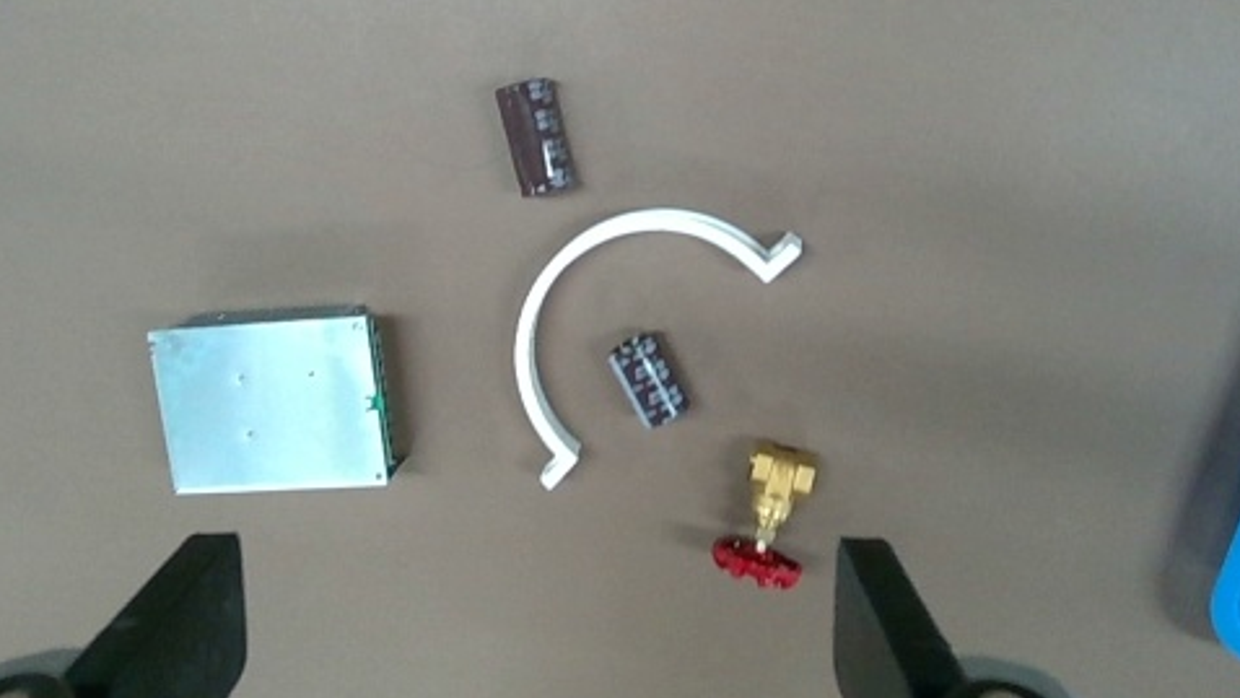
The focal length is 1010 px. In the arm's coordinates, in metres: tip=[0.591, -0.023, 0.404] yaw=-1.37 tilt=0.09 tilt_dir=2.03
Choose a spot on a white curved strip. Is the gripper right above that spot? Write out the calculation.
White curved strip: pixel (701, 227)
Going straight down, the gripper lands at: (651, 241)
Offset right in the picture: about 0.028 m
Offset up in the picture: about 0.011 m
Picture right, in the arm's axes = (cos(yaw), sin(yaw)) = (cos(-1.37), sin(-1.37)) = (0.199, -0.980)
Picture up, in the arm's axes = (-sin(yaw), cos(yaw)) = (0.980, 0.199)
Move = offset right * picture right + offset up * picture up = 0.028 * (0.199, -0.980) + 0.011 * (0.980, 0.199) = (0.016, -0.025) m
New position = tip + move = (0.591, -0.023) + (0.016, -0.025) = (0.607, -0.048) m
Distance to move = sqrt(0.016^2 + (-0.025)^2) = 0.030 m
Lined up (within 0.02 m)? 0.030 >= 0.02, so no
